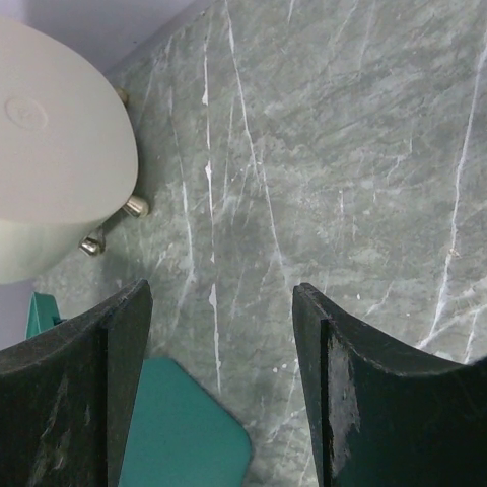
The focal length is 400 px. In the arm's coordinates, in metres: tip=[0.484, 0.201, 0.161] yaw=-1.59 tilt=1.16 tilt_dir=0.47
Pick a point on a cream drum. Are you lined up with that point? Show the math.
Cream drum: pixel (6, 193)
Where the gripper would land if it went straight down: (402, 277)
Error right in the picture ≈ -0.255 m
Error up in the picture ≈ 0.066 m
Picture right, in the arm's axes = (cos(yaw), sin(yaw)) = (cos(-1.59), sin(-1.59)) = (-0.019, -1.000)
Picture up, in the arm's axes = (-sin(yaw), cos(yaw)) = (1.000, -0.019)
Move = error right · picture right + error up · picture up = -0.255 · (-0.019, -1.000) + 0.066 · (1.000, -0.019) = (0.071, 0.254) m
Goal = tip + move = (0.484, 0.201) + (0.071, 0.254) = (0.555, 0.455) m
Length of the move = √(0.071² + 0.254²) = 0.264 m
Lined up (within 0.02 m)? 0.264 ≥ 0.02, so no
